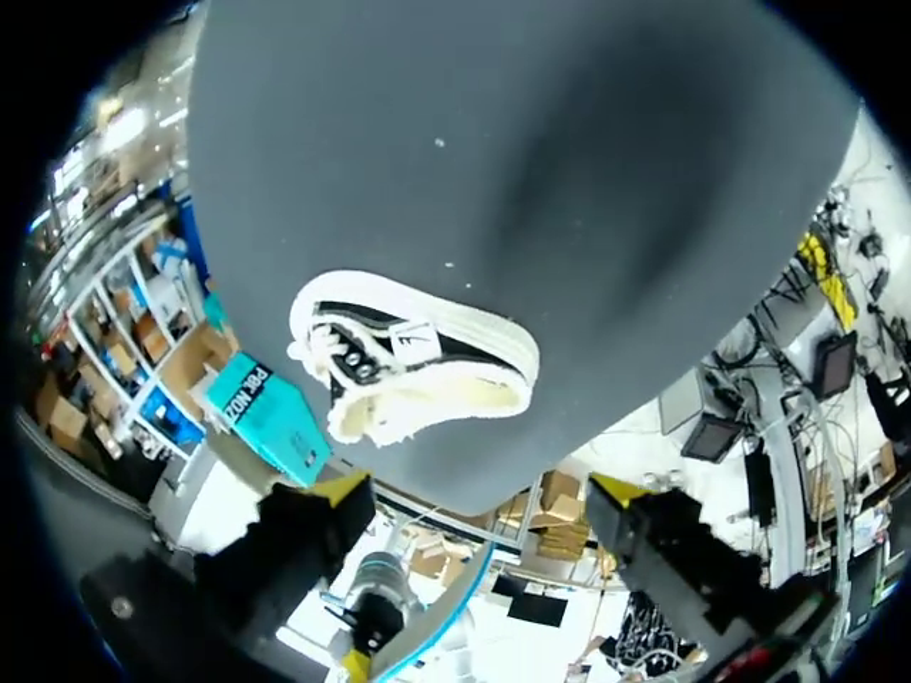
<question>Hooking the shoebox and towing it leftward across the picture would take it which way, toward the centre or away from the centre?</question>
<answer>away from the centre</answer>
<question>After turning this image 90 degrees to the left, is the shoebox in the bottom or top half?</question>
<answer>bottom</answer>
<question>Someone says the shoe is farther from the camera than the shoebox. Are they right?</question>
<answer>no</answer>
<question>Suppose a depth sensor's output is colored so far things are bright and near things are dark. Which of the shoe or the shoebox shows up darker?</question>
<answer>the shoe</answer>
